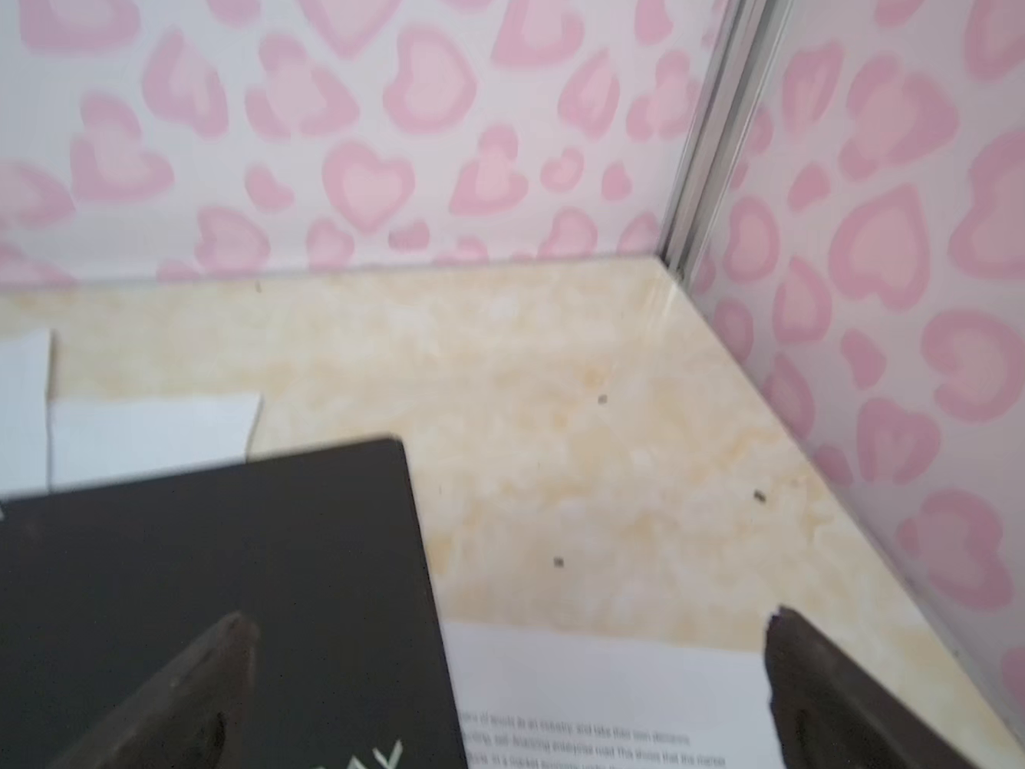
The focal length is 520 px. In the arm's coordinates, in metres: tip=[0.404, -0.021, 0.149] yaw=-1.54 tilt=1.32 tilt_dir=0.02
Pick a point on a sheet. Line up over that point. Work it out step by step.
Sheet: pixel (596, 722)
Spot straight below the gripper: below the picture
Offset right in the picture ≈ 0.050 m
Offset up in the picture ≈ 0.028 m
Picture right, in the arm's axes = (cos(yaw), sin(yaw)) = (cos(-1.54), sin(-1.54)) = (0.031, -1.000)
Picture up, in the arm's axes = (-sin(yaw), cos(yaw)) = (1.000, 0.031)
Move = offset right × picture right + offset up × picture up = 0.050 × (0.031, -1.000) + 0.028 × (1.000, 0.031) = (0.030, -0.049) m
New position = tip + move = (0.404, -0.021) + (0.030, -0.049) = (0.434, -0.070) m
Length of the move = √(0.030² + (-0.049)²) = 0.057 m
Lined up before moving (within 0.02 m)? 0.057 ≥ 0.02, so no
